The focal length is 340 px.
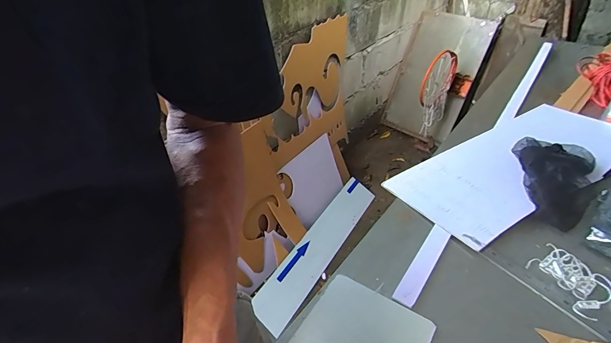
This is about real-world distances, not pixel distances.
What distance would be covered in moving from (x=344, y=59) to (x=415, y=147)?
2.486 feet

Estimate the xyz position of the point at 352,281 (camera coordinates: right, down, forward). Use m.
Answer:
(0.063, 0.149, 0.455)

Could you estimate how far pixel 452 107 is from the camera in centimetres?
206.1

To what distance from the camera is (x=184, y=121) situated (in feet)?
1.102

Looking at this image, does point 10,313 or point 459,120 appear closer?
point 10,313

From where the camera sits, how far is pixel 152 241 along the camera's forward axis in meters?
0.262

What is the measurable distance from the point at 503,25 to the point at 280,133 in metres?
1.498

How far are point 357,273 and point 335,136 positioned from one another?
1.325 metres

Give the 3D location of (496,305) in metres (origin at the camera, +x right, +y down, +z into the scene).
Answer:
(0.251, 0.176, 0.437)

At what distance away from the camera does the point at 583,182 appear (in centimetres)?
57.4

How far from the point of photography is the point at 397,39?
201.4cm

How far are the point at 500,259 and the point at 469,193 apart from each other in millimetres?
144

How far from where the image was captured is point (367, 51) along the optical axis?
1803 millimetres

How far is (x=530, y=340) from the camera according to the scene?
1.299ft

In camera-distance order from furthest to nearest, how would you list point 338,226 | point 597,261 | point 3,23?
point 338,226 → point 597,261 → point 3,23

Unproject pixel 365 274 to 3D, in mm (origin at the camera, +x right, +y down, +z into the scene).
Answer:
(84, 143, 466)

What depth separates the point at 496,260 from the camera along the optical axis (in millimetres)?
486

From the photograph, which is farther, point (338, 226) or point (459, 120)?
point (459, 120)

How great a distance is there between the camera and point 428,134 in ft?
6.789

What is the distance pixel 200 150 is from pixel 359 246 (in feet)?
0.915

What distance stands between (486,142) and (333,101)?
959mm

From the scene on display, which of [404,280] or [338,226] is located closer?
[404,280]

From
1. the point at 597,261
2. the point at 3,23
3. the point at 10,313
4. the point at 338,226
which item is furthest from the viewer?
the point at 338,226
